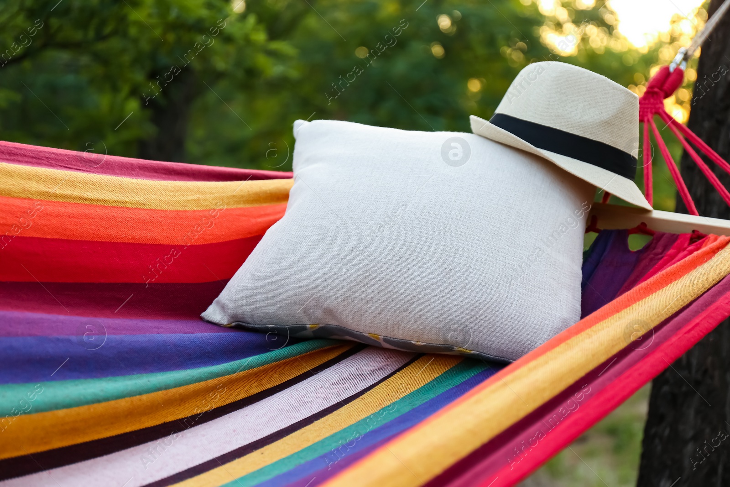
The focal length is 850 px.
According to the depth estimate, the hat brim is 102.4 cm from the camera.
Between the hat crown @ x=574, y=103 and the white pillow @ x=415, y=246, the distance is 29.6 cm.
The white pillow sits 94.5 cm from the camera.
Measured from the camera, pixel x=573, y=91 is 106.7 cm away.
